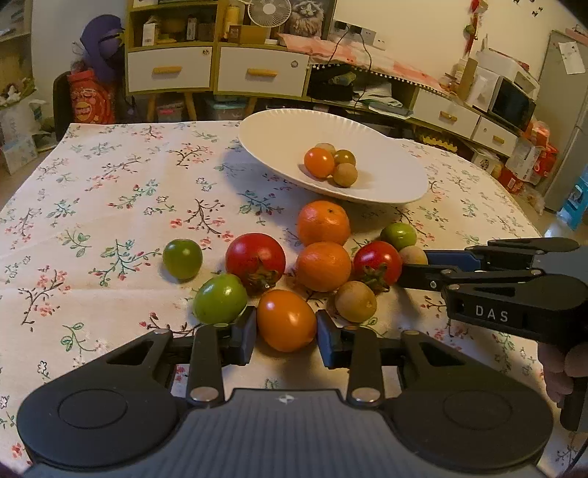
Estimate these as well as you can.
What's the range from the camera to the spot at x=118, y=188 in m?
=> About 0.233 m.
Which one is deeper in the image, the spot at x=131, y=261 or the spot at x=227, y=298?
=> The spot at x=131, y=261.
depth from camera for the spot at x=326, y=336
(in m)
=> About 0.111 m.
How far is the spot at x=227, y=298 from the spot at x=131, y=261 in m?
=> About 0.092 m.
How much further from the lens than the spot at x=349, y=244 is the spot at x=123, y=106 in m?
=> About 0.769 m.
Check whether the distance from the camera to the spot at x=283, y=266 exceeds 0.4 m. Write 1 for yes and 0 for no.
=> 0
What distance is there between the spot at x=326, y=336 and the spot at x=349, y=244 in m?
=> About 0.132 m.
